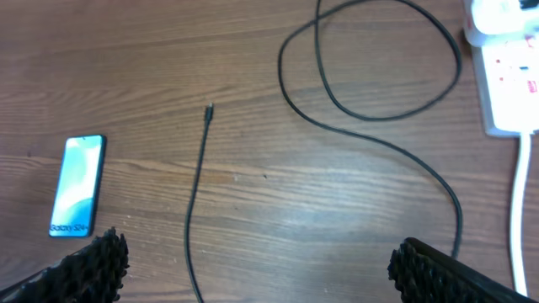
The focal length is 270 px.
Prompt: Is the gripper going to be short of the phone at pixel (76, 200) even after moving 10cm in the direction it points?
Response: Yep

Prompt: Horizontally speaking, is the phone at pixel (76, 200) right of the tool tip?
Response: Nope

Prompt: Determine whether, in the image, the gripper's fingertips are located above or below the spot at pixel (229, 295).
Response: Above

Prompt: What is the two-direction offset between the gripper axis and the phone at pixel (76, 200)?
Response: Left by 29.2cm, down by 16.9cm

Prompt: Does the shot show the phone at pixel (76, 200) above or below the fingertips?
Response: Above

